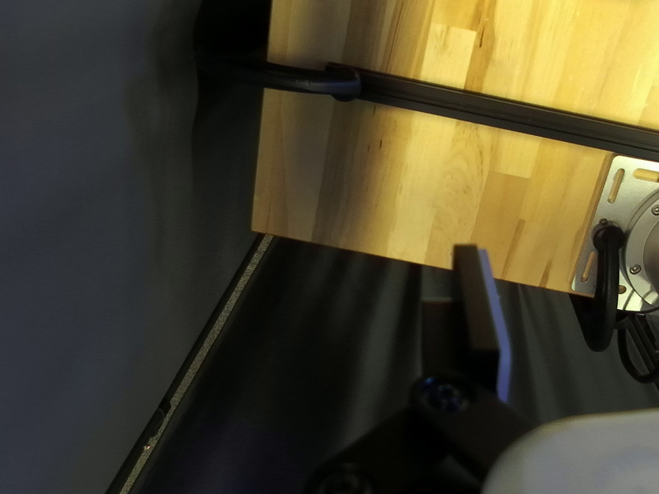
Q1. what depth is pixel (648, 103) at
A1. Pixel (648, 103) sits about 49.5 cm away.

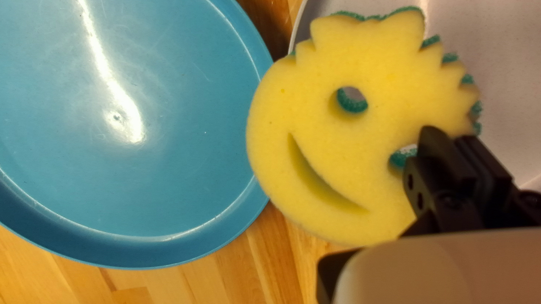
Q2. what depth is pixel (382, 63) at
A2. Pixel (382, 63) sits about 14.0 cm away.

